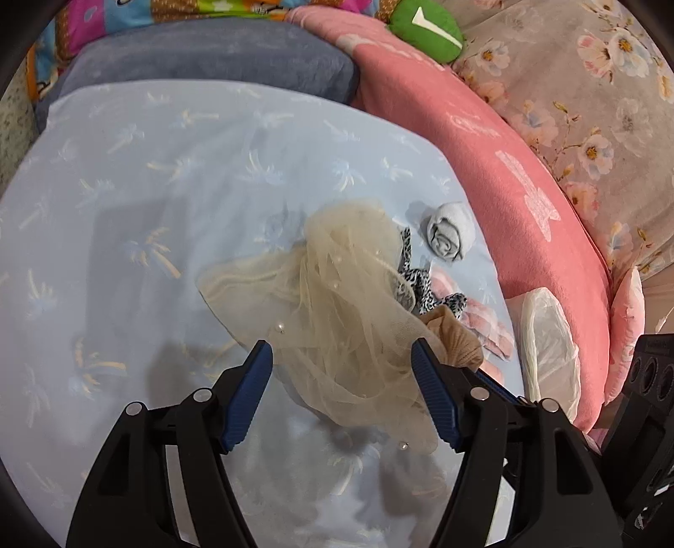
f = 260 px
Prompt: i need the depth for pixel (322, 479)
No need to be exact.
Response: 13 cm.

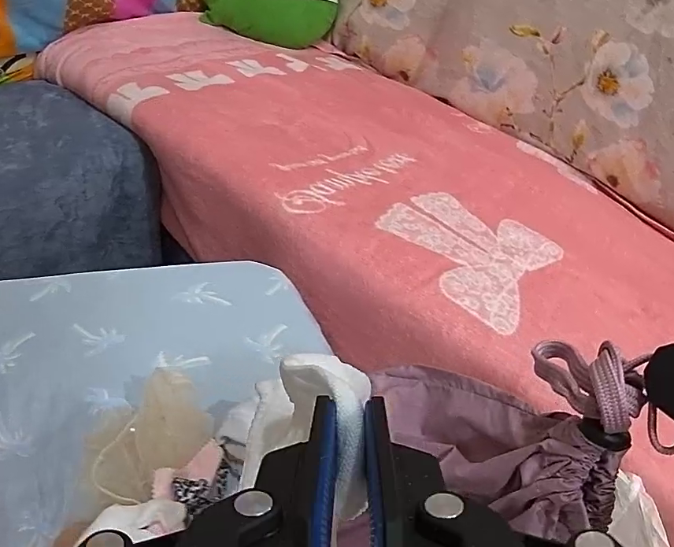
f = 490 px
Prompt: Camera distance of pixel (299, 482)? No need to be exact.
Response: 8 cm.

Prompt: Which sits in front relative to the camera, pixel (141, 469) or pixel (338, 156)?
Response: Pixel (141, 469).

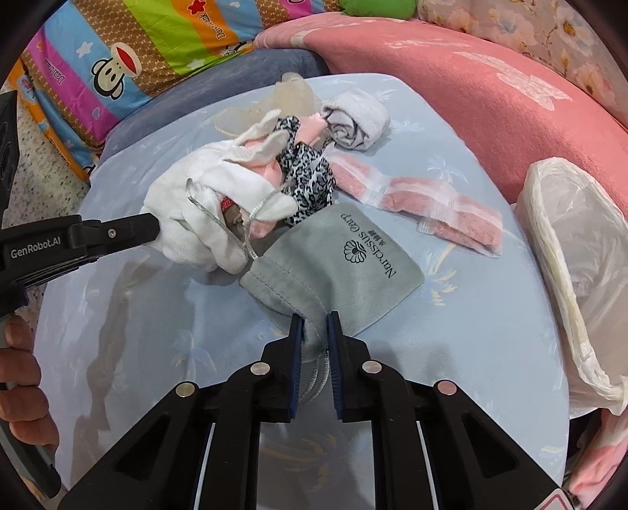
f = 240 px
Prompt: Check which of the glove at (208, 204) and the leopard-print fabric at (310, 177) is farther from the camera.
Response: The leopard-print fabric.

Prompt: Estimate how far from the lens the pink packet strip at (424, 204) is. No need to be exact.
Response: 15 cm.

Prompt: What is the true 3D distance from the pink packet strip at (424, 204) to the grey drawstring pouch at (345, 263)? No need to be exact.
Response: 7 cm.

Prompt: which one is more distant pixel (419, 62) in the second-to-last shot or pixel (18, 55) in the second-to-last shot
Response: Pixel (419, 62) in the second-to-last shot.

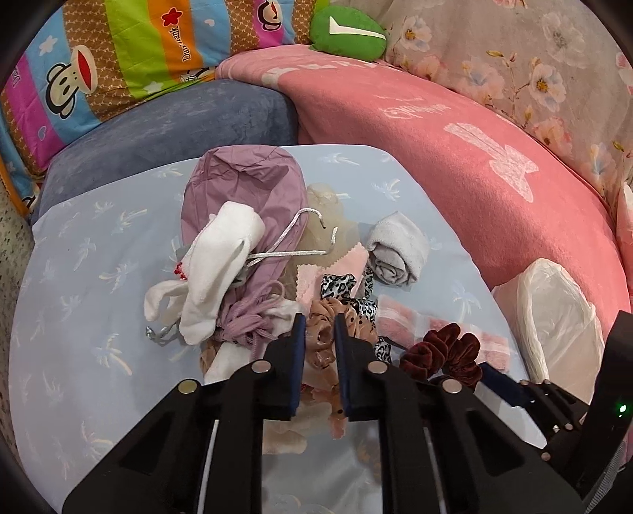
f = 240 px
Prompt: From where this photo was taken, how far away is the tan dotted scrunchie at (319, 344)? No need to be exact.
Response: 12 cm.

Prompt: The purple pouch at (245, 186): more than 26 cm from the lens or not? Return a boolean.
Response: False

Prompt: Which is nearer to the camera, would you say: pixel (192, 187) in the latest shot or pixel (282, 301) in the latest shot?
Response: Pixel (282, 301) in the latest shot.

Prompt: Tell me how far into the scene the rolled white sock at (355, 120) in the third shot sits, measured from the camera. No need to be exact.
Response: 17 cm.

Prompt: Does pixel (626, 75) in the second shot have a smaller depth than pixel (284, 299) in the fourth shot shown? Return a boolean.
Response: False

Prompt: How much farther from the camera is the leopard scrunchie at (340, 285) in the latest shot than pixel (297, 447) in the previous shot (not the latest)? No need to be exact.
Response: 6 cm.

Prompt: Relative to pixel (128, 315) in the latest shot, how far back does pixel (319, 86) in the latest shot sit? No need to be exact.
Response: 29 cm.

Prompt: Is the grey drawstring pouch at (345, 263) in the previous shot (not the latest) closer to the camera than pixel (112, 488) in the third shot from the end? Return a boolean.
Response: True

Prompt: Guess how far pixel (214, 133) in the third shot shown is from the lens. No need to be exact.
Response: 27 cm.

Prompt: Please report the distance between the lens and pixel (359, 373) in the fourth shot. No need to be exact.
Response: 8 cm.

